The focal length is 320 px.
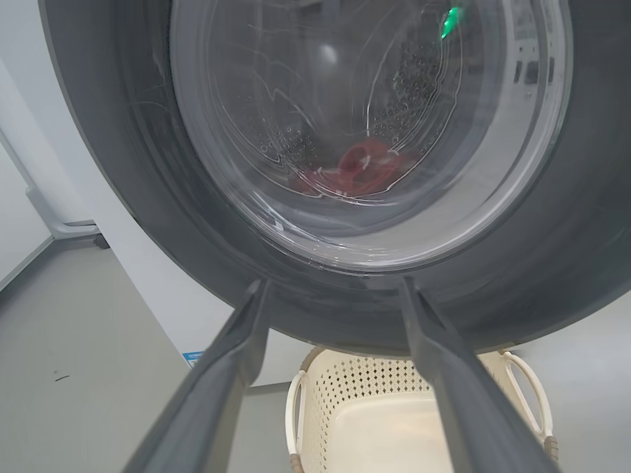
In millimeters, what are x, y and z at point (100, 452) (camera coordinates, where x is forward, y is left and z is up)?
(394, 273, -275)

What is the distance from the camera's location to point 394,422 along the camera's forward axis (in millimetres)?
440

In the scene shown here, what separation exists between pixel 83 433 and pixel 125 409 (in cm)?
5.3

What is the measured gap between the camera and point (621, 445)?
421 mm

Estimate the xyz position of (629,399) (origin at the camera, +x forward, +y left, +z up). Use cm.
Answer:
(48.2, -53.4, -27.7)

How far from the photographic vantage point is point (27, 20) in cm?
24.3

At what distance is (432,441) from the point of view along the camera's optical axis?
415 millimetres

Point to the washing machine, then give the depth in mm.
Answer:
[154,275], 374 mm

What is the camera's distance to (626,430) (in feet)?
1.441

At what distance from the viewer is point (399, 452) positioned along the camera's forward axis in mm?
409

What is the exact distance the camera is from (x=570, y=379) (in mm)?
513

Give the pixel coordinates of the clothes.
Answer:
(364, 167)

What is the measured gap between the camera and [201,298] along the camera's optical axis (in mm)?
391
